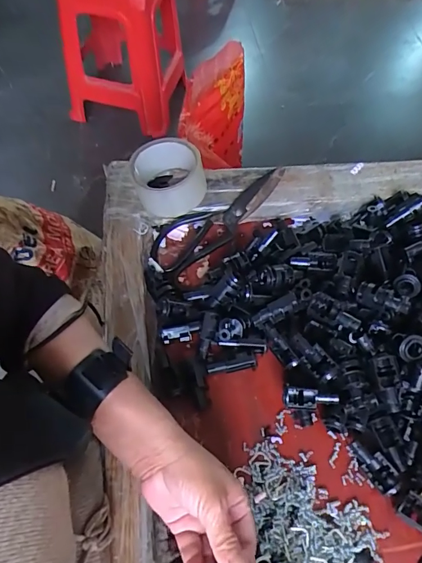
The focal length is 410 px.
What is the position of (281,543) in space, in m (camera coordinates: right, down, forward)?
(0.063, 0.233, 0.367)

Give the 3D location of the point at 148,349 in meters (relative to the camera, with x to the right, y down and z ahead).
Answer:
(-0.066, 0.073, 0.440)

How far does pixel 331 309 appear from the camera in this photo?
0.424 metres

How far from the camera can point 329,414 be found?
0.409 metres

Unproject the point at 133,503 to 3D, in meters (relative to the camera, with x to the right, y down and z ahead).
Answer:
(-0.070, 0.198, 0.368)

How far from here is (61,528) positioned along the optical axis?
0.782 ft

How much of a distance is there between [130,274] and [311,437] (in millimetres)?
267

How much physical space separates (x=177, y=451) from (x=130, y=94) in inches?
62.15

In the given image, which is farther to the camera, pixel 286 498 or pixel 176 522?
pixel 286 498

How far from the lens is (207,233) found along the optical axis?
0.535m

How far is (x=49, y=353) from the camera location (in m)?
0.339

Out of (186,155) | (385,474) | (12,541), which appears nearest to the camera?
(12,541)

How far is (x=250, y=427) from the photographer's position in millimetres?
418

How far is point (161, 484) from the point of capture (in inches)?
12.59

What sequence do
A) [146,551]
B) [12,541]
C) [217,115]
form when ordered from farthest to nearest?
[217,115] > [146,551] > [12,541]

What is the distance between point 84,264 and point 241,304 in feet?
2.083

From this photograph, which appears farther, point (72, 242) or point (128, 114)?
point (128, 114)

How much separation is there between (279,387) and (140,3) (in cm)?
144.2

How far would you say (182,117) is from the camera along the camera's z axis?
2.332 ft

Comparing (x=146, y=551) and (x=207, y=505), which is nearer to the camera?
(x=207, y=505)

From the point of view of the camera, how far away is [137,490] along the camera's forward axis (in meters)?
0.374

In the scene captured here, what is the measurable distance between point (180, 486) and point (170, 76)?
5.506ft

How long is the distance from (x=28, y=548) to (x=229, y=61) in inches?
31.94
